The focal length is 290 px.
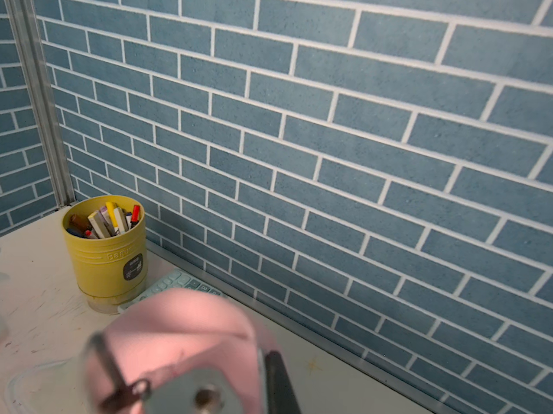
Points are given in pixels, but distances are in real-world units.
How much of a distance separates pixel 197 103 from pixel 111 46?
7.74 inches

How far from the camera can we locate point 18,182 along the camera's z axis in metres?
0.625

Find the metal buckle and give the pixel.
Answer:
[199,404]

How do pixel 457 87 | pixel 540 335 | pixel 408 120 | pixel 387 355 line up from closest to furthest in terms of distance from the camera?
pixel 457 87, pixel 408 120, pixel 540 335, pixel 387 355

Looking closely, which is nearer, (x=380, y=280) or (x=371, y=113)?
(x=371, y=113)

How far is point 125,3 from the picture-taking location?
1.426 ft

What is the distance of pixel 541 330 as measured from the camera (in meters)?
0.385

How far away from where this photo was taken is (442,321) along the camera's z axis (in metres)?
0.440

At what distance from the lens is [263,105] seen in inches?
16.25

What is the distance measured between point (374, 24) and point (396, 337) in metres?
0.420

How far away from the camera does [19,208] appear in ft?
2.112

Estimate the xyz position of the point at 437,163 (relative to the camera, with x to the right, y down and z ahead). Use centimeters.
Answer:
(18.6, -4.8, 35.7)

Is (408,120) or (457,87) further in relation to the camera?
(408,120)

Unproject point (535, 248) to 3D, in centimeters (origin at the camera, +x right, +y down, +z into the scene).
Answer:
(28.8, 4.3, 35.3)

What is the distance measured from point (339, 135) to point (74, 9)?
51.4 centimetres

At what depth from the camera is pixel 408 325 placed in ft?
1.532

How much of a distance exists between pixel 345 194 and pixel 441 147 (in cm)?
12.4

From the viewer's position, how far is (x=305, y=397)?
1.461 ft
